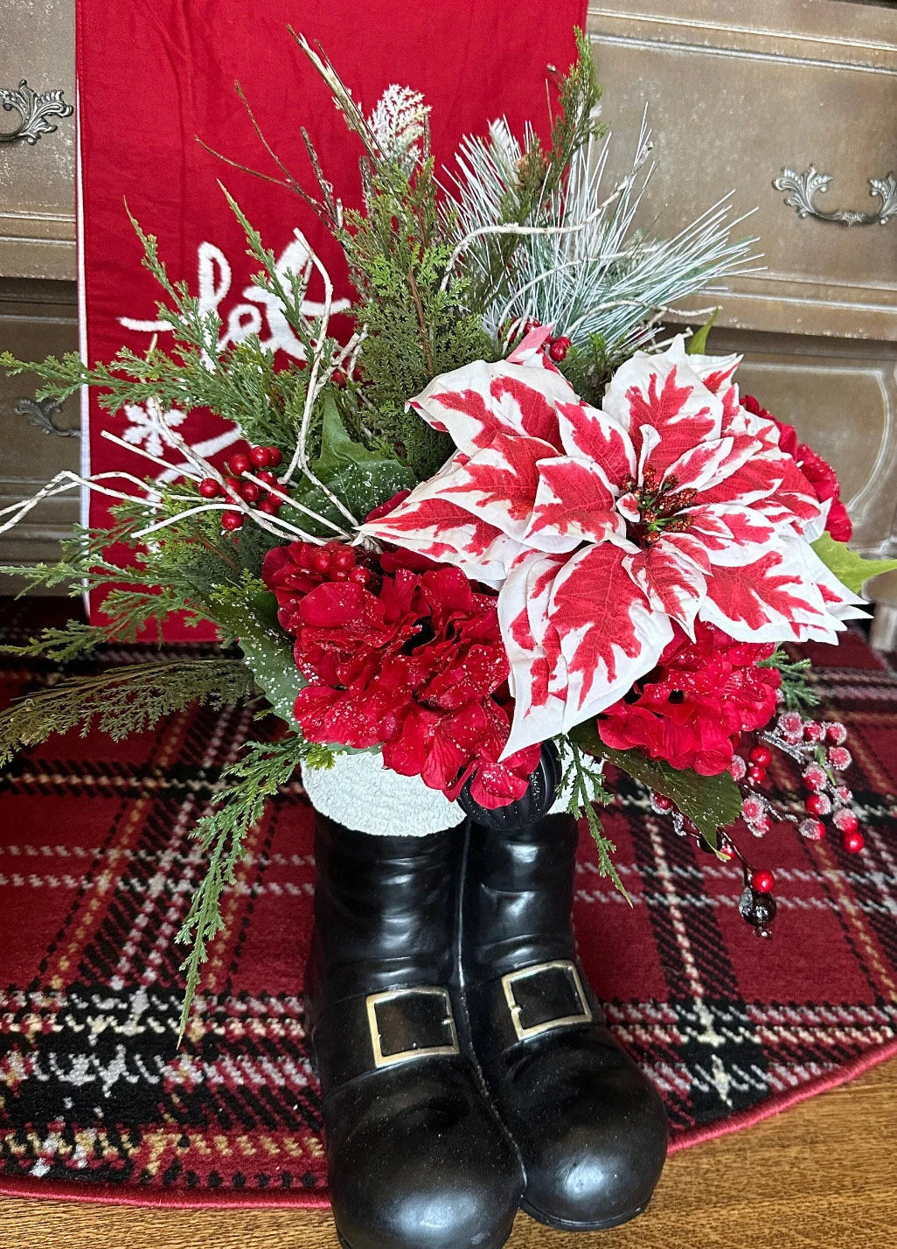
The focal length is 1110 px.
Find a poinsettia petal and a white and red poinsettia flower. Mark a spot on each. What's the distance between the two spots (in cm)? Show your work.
Poinsettia petal: at (531, 654), depth ≈ 50.2 cm
White and red poinsettia flower: at (617, 521), depth ≈ 51.9 cm
Difference across the image ≈ 7.5 cm
Depth difference = 51.9 − 50.2 = 1.7 cm
Distance = √(difference across the image² + depth difference²) = √(7.5² + 1.7²) = 7.7 cm
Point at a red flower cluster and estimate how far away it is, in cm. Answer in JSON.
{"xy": [399, 667], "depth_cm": 51.5}
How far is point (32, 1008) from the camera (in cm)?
76.8
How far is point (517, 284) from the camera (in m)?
0.700
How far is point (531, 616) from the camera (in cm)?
50.0
